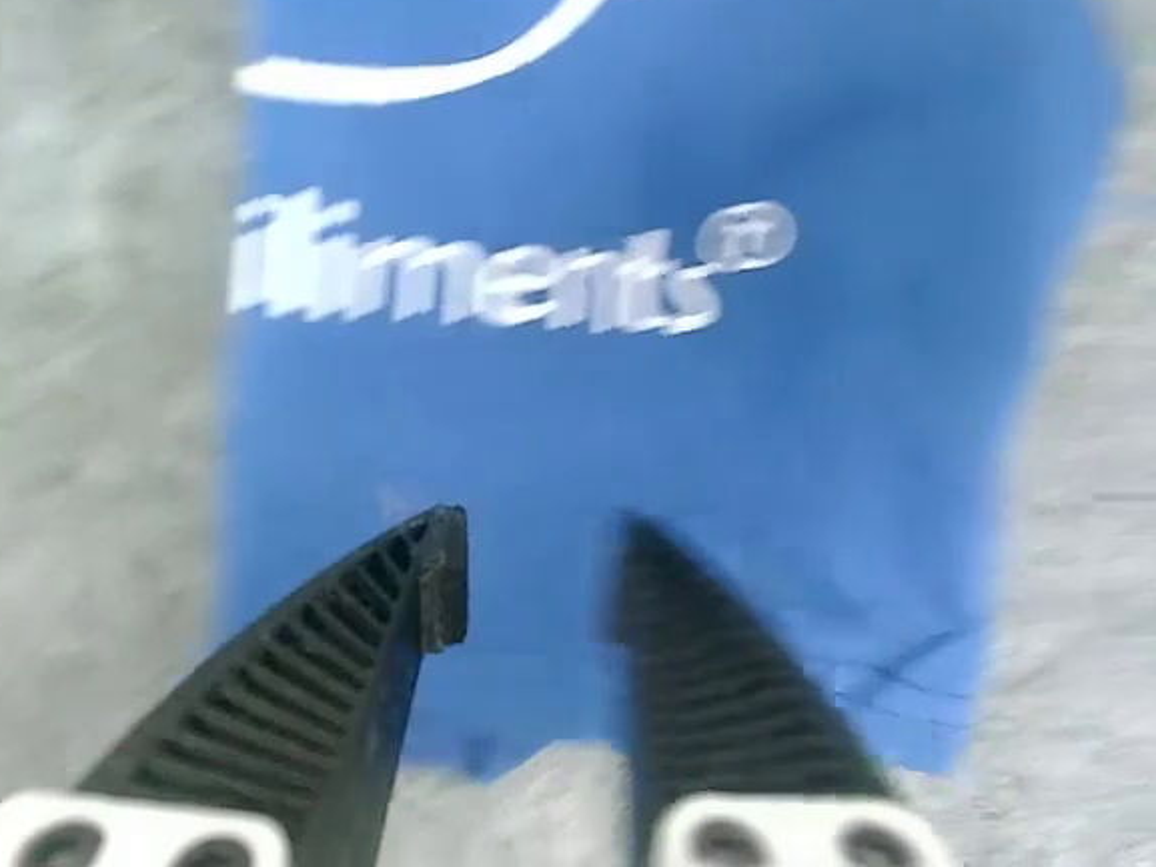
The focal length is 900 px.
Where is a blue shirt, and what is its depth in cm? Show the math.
Pixel: (676, 409)
Endpoints: (230, 328), (1033, 352)
Size in pixels = √((1033 − 230)² + (352 − 328)²) = 803 px
Physical size ≈ 16.0 cm
Distance = focal length × physical size / size in pixels = 900 × 16.0 / 803 = 17.9 cm
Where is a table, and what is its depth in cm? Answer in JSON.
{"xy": [37, 307], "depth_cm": 17.2}
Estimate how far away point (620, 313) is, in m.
0.18
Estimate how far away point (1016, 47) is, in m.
0.17
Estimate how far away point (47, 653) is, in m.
0.19
